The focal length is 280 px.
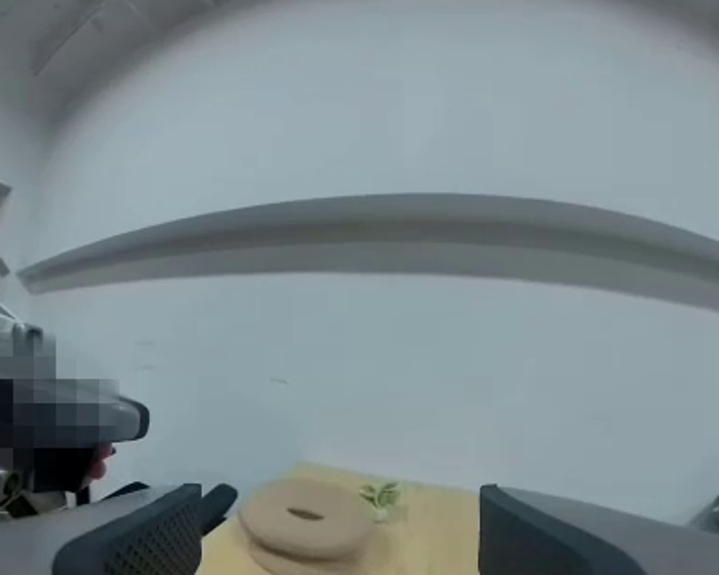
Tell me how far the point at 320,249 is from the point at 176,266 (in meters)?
0.612

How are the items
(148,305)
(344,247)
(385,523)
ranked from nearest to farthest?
(385,523) < (344,247) < (148,305)

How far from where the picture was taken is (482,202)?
2.261 ft

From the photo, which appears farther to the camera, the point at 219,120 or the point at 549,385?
the point at 219,120

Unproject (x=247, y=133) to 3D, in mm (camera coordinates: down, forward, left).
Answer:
(-510, 852, 349)

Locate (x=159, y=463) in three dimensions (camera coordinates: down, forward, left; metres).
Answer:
(0.682, 0.835, 0.818)

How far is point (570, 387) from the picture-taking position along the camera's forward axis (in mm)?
647

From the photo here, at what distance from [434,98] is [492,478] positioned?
3.534ft

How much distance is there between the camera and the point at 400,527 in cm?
44.7

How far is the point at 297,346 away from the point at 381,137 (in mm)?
643

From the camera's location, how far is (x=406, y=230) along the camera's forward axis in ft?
2.793

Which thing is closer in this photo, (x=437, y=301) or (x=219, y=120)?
(x=437, y=301)

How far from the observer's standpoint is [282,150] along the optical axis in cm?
80.5

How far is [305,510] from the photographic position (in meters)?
0.360

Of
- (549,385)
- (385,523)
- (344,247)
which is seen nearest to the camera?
(385,523)

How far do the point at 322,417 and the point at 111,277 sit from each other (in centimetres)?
124.2

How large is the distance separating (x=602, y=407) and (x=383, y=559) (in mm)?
712

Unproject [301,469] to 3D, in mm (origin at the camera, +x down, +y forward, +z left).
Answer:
(512, 679, 163)

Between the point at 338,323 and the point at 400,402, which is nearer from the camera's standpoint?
the point at 400,402

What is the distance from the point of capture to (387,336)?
0.785m

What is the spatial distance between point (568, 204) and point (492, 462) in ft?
2.285

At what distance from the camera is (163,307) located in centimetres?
98.4

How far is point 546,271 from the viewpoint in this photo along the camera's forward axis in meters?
0.742
